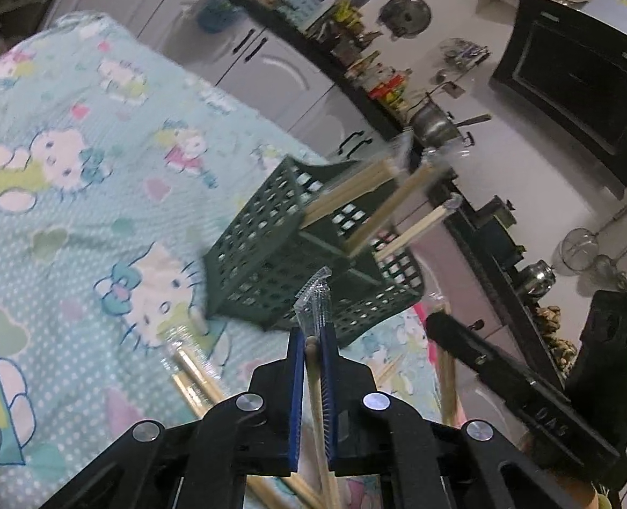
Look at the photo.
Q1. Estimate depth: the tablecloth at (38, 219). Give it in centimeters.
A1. In camera coordinates, the tablecloth at (38, 219) has a depth of 17.5 centimeters.

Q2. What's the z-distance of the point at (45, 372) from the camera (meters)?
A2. The point at (45, 372) is at a depth of 0.129 meters.

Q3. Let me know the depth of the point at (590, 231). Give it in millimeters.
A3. In camera coordinates, the point at (590, 231) has a depth of 907 millimeters.

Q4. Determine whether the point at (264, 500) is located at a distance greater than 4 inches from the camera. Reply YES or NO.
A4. YES

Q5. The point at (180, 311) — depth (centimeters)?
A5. The depth of the point at (180, 311) is 23.3 centimeters.

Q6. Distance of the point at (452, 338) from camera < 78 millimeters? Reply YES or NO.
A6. NO

